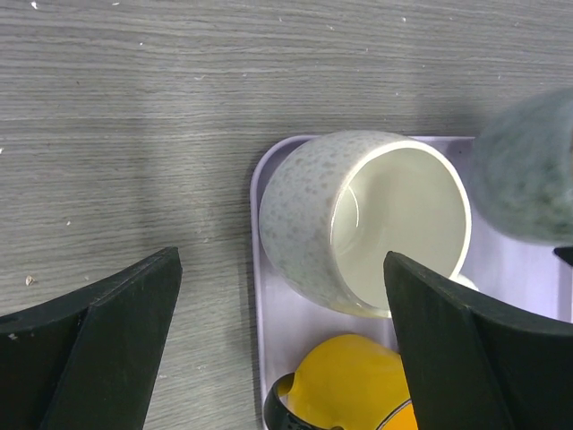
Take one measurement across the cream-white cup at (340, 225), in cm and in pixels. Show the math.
Actual size: about 10.2 cm
Edge pixels: (259, 229), (470, 219)
Apparent size = sqrt((470 - 259)^2 + (229 - 219)^2) = 211 px
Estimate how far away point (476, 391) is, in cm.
7.7
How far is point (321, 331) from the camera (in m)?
0.240
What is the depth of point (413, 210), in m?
0.187
